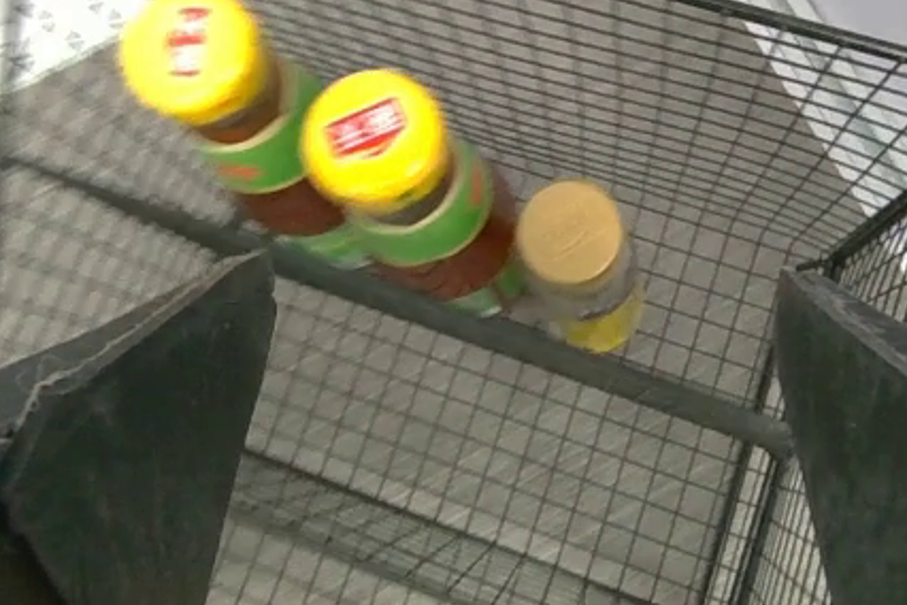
Q: Which horizontal side of the robot's hand does the yellow-lid shaker @ (196, 64) occupy in the photo?
A: Left.
Q: Across the image, toward the yellow-lidded shaker @ (573, 241), which way does the yellow-lid shaker @ (196, 64) need to go? Left or right?
A: Right.
Q: The yellow-lidded shaker @ (573, 241) is the goal: which vertical direction on screen gets the yellow-lid shaker @ (196, 64) there?
A: Down.
